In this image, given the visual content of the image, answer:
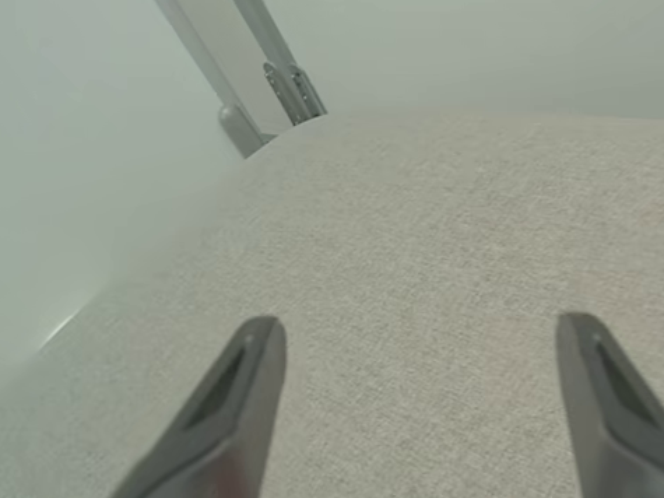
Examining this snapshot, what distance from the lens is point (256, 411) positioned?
0.293ft

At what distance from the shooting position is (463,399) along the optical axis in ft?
0.985

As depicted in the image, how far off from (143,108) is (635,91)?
652 millimetres

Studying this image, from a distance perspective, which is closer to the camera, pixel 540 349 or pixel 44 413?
pixel 540 349

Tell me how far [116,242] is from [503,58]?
1.905ft

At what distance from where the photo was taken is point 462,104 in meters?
0.901

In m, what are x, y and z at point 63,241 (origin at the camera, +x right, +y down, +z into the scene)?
(-0.356, -0.010, 0.953)

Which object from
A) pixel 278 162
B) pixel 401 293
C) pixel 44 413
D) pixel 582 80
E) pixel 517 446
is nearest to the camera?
pixel 517 446

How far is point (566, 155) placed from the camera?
0.413m

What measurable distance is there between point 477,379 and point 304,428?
9.0 cm

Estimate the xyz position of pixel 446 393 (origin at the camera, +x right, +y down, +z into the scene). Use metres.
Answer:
(0.052, 0.065, 0.307)

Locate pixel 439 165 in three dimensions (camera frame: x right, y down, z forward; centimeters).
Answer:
(7.3, -5.6, 46.3)

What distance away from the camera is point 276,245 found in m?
0.479

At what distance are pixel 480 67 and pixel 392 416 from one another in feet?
2.054

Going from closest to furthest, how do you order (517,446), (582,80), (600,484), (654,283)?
1. (600,484)
2. (517,446)
3. (654,283)
4. (582,80)

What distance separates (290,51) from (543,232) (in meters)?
0.812

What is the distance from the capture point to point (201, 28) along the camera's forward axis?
104.3 centimetres

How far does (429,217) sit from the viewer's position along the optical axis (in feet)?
1.364

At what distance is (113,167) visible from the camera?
3.228 feet

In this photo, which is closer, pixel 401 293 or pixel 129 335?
pixel 401 293

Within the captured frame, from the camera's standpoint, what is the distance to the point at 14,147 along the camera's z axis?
894mm

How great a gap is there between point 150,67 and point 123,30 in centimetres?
5.9

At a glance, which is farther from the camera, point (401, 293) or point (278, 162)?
point (278, 162)
